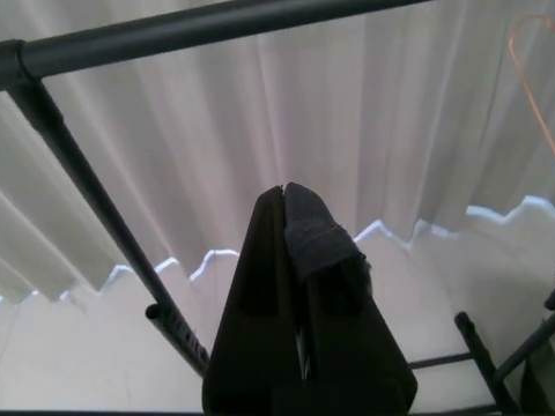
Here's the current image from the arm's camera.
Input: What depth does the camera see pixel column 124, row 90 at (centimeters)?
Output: 90.4 centimeters
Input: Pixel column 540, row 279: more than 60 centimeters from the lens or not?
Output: Yes
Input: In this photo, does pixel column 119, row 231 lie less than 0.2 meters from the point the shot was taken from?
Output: No
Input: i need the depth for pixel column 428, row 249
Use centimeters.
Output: 141.3 centimeters
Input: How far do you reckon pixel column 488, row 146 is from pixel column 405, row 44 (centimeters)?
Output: 43.5 centimeters
